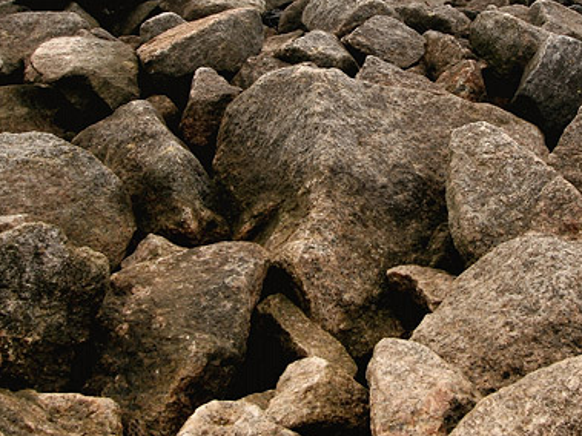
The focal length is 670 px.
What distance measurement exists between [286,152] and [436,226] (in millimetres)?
702

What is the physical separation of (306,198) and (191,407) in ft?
2.91

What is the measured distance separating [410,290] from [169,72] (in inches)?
83.0

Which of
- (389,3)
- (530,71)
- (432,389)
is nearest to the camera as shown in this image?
(432,389)

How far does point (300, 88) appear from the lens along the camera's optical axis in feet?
9.77

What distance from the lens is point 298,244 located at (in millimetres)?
2429

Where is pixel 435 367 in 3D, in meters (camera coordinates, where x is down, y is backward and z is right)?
(0.37, -1.73, 0.37)

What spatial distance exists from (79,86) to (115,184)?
111cm

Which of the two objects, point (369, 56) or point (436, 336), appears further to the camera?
point (369, 56)

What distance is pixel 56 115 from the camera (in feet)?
12.4

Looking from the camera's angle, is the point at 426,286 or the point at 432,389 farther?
the point at 426,286

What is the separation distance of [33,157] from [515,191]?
5.89 feet

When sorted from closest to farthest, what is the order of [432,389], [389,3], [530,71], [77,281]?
[432,389]
[77,281]
[530,71]
[389,3]

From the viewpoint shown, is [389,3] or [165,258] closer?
[165,258]

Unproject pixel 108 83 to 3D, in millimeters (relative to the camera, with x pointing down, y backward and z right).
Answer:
(-716, -3629, -923)

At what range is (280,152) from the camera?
2.88m

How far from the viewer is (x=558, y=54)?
337 cm

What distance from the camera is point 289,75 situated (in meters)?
3.07

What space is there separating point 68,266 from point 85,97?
71.0 inches

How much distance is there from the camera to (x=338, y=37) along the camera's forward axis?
4.37 m

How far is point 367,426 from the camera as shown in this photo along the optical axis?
5.82ft

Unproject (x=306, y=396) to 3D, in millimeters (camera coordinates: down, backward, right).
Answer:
(424, -1754, 53)

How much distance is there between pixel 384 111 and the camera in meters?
2.92
